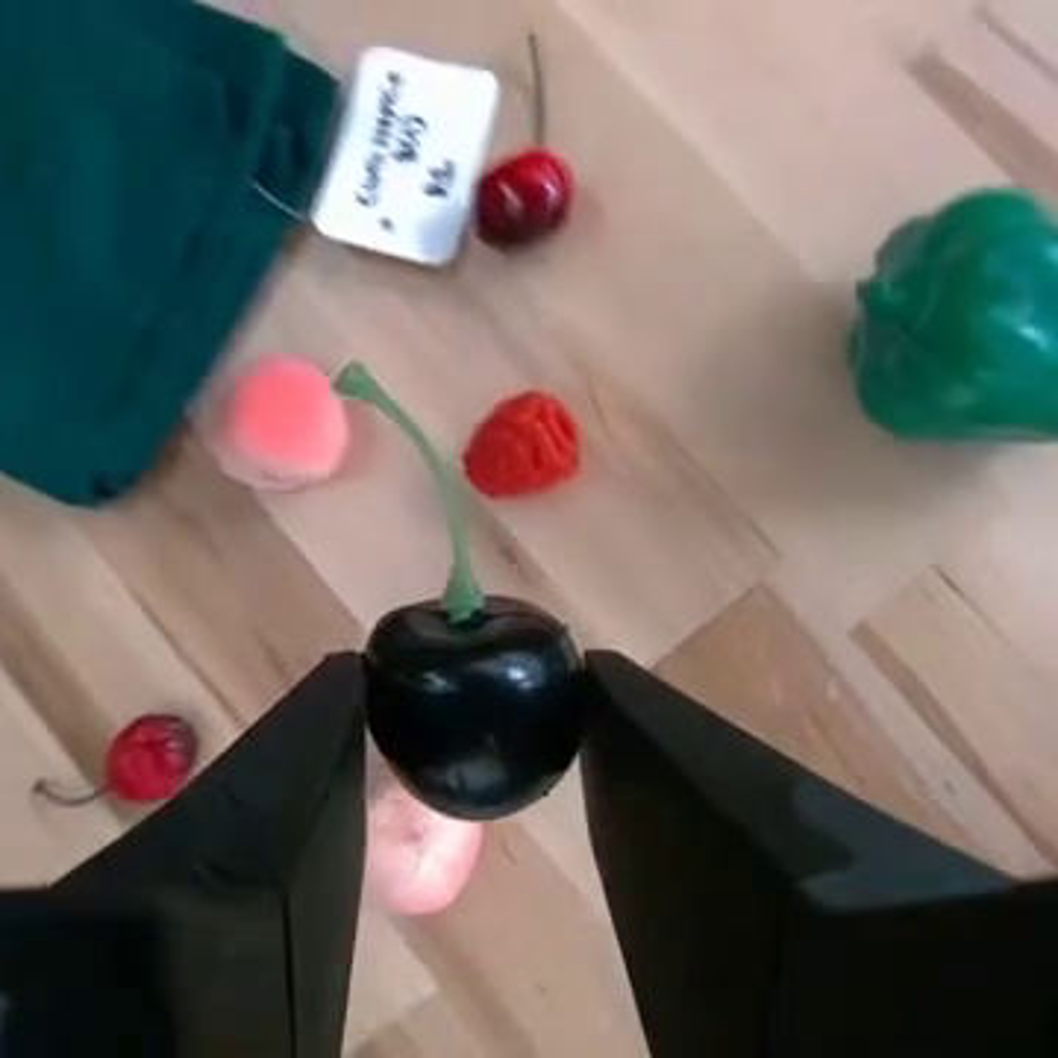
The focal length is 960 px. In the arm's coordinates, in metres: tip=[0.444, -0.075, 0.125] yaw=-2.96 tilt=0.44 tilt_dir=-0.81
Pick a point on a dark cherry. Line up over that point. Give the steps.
Dark cherry: pixel (477, 680)
Where the gripper would land: (486, 692)
Error right in the image ≈ 0.002 m
Error up in the image ≈ 0.004 m
Image right, in the arm's axes = (cos(yaw), sin(yaw)) = (cos(-2.96), sin(-2.96)) = (-0.984, -0.181)
Image up, in the arm's axes = (-sin(yaw), cos(yaw)) = (0.181, -0.984)
Move = error right × image right + error up × image up = 0.002 × (-0.984, -0.181) + 0.004 × (0.181, -0.984) = (-0.001, -0.004) m
Target = tip + move = (0.444, -0.075) + (-0.001, -0.004) = (0.443, -0.079) m
Length of the move = √((-0.001)² + (-0.004)²) = 0.004 m
Lined up before moving (within 0.02 m)? 0.004 < 0.02, so yes
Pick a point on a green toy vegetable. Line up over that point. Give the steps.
Green toy vegetable: pixel (1006, 336)
Where the gripper would land: (486, 692)
Error right in the image ≈ 0.081 m
Error up in the image ≈ 0.054 m
Image right, in the arm's axes = (cos(yaw), sin(yaw)) = (cos(-2.96), sin(-2.96)) = (-0.984, -0.181)
Image up, in the arm's axes = (-sin(yaw), cos(yaw)) = (0.181, -0.984)
Move = error right × image right + error up × image up = 0.081 × (-0.984, -0.181) + 0.054 × (0.181, -0.984) = (-0.070, -0.068) m
Target = tip + move = (0.444, -0.075) + (-0.070, -0.068) = (0.374, -0.143) m
Length of the move = √((-0.070)² + (-0.068)²) = 0.098 m
Lined up before moving (within 0.02 m)? 0.098 ≥ 0.02, so no
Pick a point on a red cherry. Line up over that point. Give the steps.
Red cherry: pixel (524, 201)
Where the gripper would land: (486, 692)
Error right in the image ≈ -0.008 m, after correcting for the viewing angle (in raw pixels, the point is right of the landing spot)
Error up in the image ≈ 0.093 m
Image right, in the arm's axes = (cos(yaw), sin(yaw)) = (cos(-2.96), sin(-2.96)) = (-0.984, -0.181)
Image up, in the arm's axes = (-sin(yaw), cos(yaw)) = (0.181, -0.984)
Move = error right × image right + error up × image up = -0.008 × (-0.984, -0.181) + 0.093 × (0.181, -0.984) = (0.025, -0.090) m
Target = tip + move = (0.444, -0.075) + (0.025, -0.090) = (0.469, -0.165) m
Length of the move = √(0.025² + (-0.090)²) = 0.093 m
Lined up before moving (within 0.02 m)? 0.093 ≥ 0.02, so no
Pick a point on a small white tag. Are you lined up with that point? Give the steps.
Small white tag: pixel (392, 210)
Where the gripper would land: (486, 692)
Error right in the image ≈ -0.041 m
Error up in the image ≈ 0.097 m
Image right, in the arm's axes = (cos(yaw), sin(yaw)) = (cos(-2.96), sin(-2.96)) = (-0.984, -0.181)
Image up, in the arm's axes = (-sin(yaw), cos(yaw)) = (0.181, -0.984)
Move = error right × image right + error up × image up = -0.041 × (-0.984, -0.181) + 0.097 × (0.181, -0.984) = (0.058, -0.088) m
Target = tip + move = (0.444, -0.075) + (0.058, -0.088) = (0.502, -0.163) m
Length of the move = √(0.058² + (-0.088)²) = 0.105 m
Lined up (within 0.02 m)? 0.105 ≥ 0.02, so no
